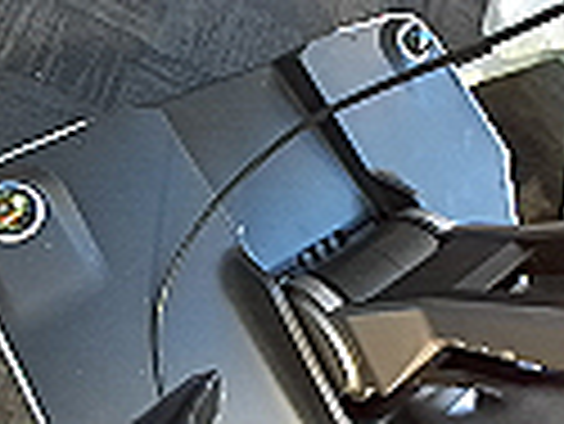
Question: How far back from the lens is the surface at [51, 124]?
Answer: 64.9 centimeters

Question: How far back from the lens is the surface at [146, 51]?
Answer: 73.3 centimeters

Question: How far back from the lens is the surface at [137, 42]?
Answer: 72.8 centimeters

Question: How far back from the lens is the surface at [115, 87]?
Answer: 70.2 centimeters

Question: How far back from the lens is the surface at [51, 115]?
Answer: 65.3 centimeters

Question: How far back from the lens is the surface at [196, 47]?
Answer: 77.4 centimeters

